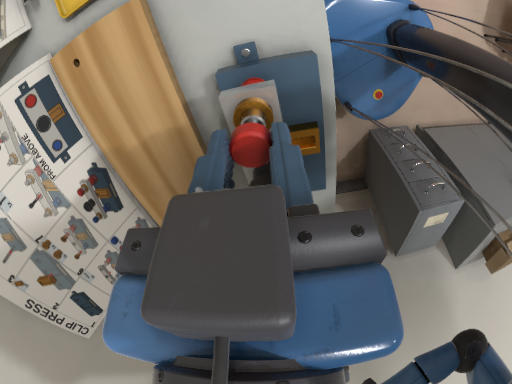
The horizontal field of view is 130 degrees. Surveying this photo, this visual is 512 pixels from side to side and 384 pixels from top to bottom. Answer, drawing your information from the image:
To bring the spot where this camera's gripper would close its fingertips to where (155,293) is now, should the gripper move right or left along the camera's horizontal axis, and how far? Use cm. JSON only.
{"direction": "left", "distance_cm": 1.7}

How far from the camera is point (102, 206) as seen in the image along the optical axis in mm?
320

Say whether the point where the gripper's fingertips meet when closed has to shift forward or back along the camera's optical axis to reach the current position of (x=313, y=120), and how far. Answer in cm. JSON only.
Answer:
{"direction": "forward", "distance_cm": 9.8}

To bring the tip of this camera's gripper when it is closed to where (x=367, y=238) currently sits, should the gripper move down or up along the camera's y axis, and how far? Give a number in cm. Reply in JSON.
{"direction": "down", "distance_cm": 4.9}

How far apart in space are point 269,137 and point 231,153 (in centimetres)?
2.7

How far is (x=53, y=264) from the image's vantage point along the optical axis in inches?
9.68

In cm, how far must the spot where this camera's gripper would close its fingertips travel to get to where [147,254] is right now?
10.6

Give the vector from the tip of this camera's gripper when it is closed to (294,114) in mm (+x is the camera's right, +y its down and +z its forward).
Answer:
(47, -55, 93)

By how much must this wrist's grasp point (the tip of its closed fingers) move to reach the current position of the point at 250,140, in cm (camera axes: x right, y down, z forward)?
(0.0, 0.2, -1.5)

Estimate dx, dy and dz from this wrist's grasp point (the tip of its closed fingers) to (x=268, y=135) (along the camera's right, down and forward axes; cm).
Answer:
(1.1, -0.2, -1.2)

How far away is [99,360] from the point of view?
1.130ft

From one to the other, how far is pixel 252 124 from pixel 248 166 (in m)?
0.029

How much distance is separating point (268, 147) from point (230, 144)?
0.025 metres

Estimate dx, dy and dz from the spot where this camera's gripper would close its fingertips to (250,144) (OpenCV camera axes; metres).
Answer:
(0.000, 0.004, -0.013)

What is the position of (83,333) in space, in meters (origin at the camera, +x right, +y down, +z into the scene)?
(-0.347, 0.285, 0.296)

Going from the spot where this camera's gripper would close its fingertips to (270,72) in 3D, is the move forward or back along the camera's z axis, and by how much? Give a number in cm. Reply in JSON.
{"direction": "forward", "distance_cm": 5.7}

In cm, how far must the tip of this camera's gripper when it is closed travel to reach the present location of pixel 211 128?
15.2

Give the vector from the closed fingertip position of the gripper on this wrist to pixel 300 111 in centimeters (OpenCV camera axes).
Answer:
(5.4, -5.8, 9.0)

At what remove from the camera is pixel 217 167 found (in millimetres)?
117

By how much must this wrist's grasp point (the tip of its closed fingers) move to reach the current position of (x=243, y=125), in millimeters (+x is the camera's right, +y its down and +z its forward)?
(-5, -9, -11)
